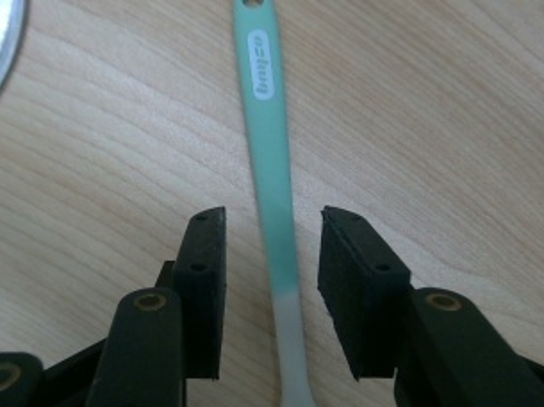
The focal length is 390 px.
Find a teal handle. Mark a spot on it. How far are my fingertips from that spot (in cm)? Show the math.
Where the fingertips would meet: pixel (272, 243), depth ≈ 11.2 cm
Teal handle: pixel (257, 29), depth ≈ 13.1 cm
Ahead = object depth - fingertip depth = 13.1 - 11.2 = 1.9 cm
Right of the fingertips ≈ -0.3 cm
Down from the fingertips ≈ -7.1 cm
Straight-line distance = sqrt(ahead^2 + right^2 + down^2) = sqrt(1.9^2 + (-0.3)^2 + (-7.1)^2) = 7.4 cm
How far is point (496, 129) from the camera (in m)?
0.14
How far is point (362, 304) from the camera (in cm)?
7.6
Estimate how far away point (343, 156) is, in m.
0.14
